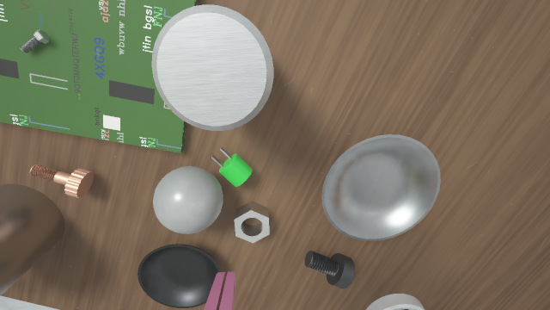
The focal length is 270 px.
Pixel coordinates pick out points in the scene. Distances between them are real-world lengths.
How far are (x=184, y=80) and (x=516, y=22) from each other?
31.4 centimetres

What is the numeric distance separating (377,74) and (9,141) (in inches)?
14.93

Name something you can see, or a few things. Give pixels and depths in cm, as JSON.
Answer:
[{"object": "bolt", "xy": [333, 268], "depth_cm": 32.1}, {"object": "plug", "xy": [234, 169], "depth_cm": 26.8}, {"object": "can", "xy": [212, 67], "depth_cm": 14.2}, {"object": "bowl", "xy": [381, 188], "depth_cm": 30.9}, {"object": "nut", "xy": [248, 229], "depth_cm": 31.4}, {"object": "ball", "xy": [187, 200], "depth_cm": 23.7}]

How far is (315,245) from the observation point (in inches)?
13.34

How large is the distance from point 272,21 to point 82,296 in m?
0.411

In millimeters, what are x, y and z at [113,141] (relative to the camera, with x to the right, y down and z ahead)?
(-169, -14, 278)

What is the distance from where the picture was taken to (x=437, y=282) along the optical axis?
372mm

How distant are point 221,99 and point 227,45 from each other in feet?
0.093

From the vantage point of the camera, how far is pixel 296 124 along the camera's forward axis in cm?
28.1

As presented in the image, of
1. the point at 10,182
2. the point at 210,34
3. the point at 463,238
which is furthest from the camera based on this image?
the point at 463,238

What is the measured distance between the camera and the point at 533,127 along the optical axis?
29.6 cm

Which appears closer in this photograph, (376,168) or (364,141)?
(364,141)

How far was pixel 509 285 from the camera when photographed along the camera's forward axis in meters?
0.381

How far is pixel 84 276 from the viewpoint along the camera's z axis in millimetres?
338

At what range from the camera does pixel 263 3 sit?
239 mm

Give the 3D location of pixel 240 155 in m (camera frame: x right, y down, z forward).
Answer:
(-0.038, 0.000, 0.290)

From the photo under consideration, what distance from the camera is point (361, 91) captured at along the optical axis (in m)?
0.272

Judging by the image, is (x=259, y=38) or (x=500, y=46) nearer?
(x=259, y=38)
